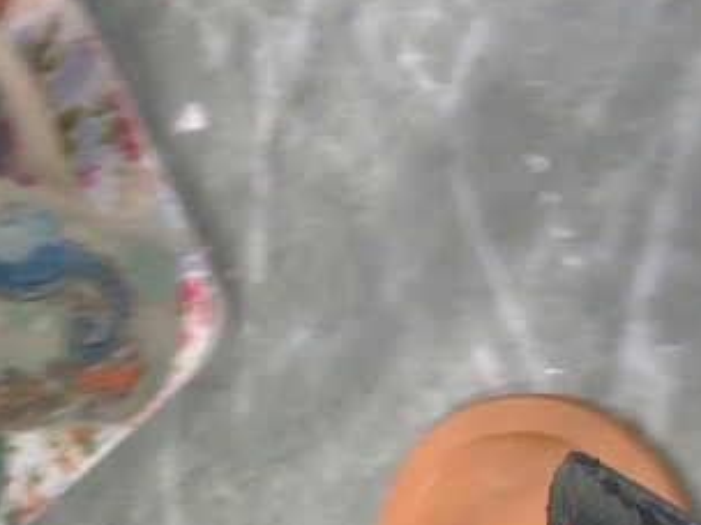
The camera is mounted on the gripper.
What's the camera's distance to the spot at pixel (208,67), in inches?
approximately 14.1 in
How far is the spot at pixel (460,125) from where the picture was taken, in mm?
approximately 296 mm
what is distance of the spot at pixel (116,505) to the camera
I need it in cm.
approximately 35.2 cm
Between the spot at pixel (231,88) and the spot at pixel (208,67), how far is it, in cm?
approximately 1.5 cm
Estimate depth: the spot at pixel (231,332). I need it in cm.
approximately 33.2 cm
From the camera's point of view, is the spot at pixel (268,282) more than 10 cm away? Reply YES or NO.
YES
